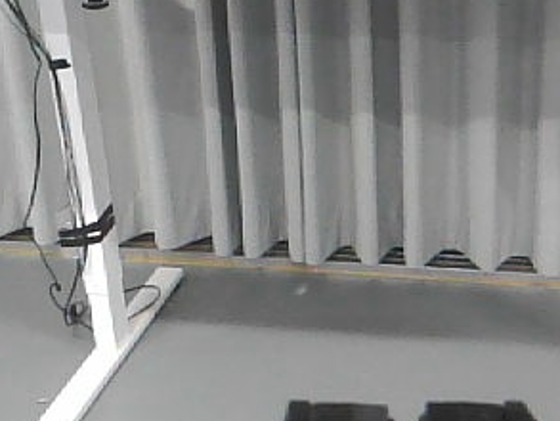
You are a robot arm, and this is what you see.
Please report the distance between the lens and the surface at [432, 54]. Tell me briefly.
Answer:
Maybe 6.5 feet.
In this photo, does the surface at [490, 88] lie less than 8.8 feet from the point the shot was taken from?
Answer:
yep
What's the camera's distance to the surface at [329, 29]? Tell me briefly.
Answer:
About 6.6 feet from the camera.
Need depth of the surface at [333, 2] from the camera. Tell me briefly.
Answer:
6.5 feet.
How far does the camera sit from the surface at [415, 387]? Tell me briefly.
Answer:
5.8 feet, roughly.
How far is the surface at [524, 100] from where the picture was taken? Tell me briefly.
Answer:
Approximately 6.5 feet.
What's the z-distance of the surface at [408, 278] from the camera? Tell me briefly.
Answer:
Roughly 7.2 feet.
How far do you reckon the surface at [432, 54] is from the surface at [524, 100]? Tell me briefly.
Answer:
About 0.7 feet apart.
